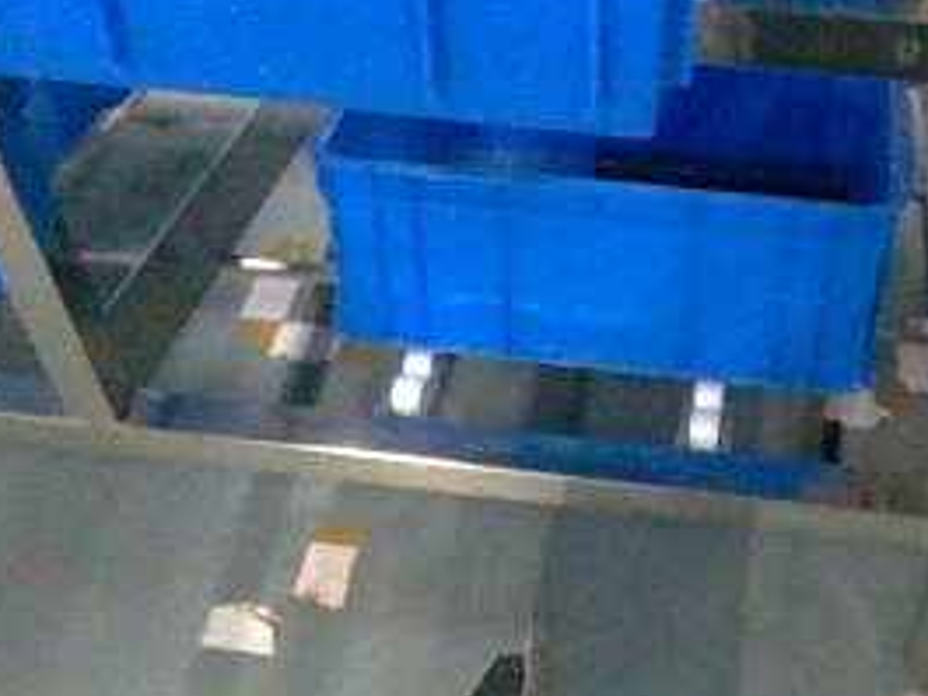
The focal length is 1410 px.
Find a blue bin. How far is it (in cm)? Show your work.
Position in the image: (716, 246)
Opposite edges: (320, 179), (891, 242)
Apparent size = sqrt((891 - 320)**2 + (242 - 179)**2) = 574 px
Physical size ~ 40.8 cm
Depth = focal length * physical size / apparent size = 1410 * 40.8 / 574 = 100.2 cm
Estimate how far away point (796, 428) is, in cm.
136.0
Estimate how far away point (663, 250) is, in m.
1.009
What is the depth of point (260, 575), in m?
1.270
